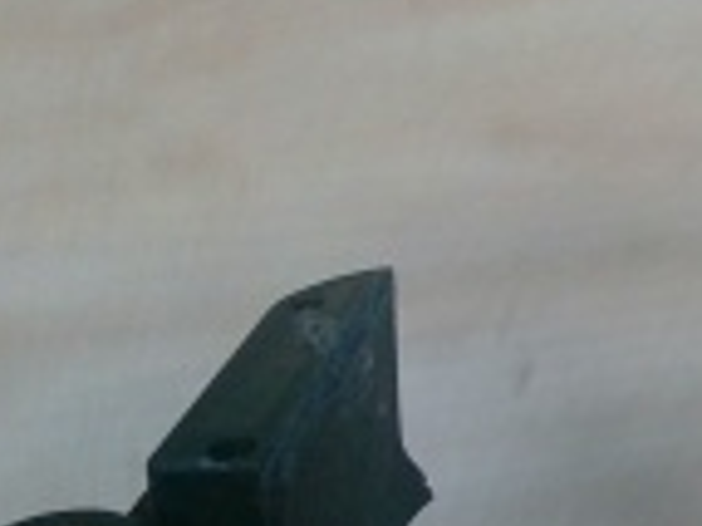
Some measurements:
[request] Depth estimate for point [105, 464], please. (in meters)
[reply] I'd estimate 0.144 meters.
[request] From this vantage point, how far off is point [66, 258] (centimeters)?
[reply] It's 16.1 centimeters away.
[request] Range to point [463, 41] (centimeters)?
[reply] 17.4 centimeters, roughly.
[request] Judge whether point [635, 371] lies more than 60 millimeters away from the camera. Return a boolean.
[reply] true
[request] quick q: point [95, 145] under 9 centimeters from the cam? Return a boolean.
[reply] false
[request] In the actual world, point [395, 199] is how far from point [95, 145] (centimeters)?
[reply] Just about 4.6 centimeters.
